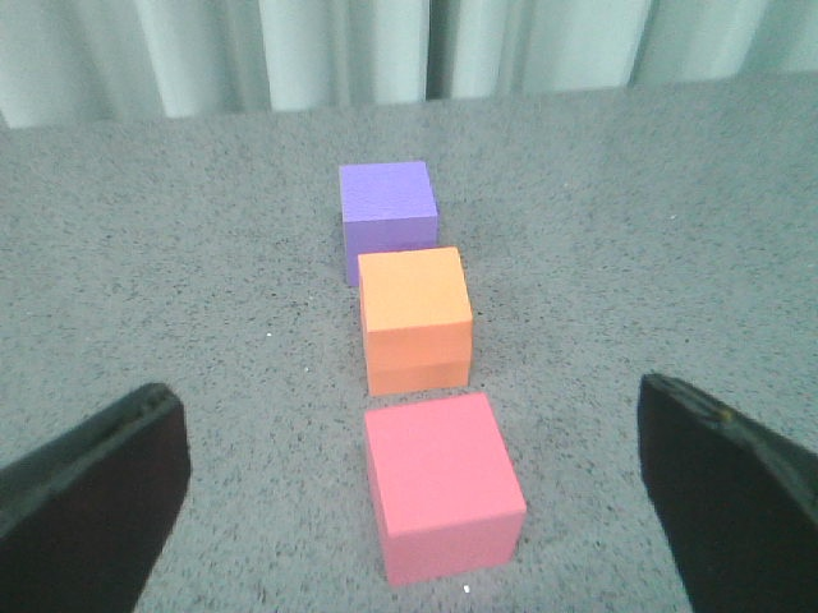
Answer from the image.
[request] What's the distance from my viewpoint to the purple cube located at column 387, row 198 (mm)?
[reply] I'd say 410 mm.
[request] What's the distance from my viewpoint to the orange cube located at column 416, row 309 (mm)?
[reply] I'd say 339 mm.
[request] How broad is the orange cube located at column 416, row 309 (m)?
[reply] The orange cube located at column 416, row 309: about 0.059 m.
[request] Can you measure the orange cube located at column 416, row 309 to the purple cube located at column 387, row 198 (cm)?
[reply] I get 10.0 cm.
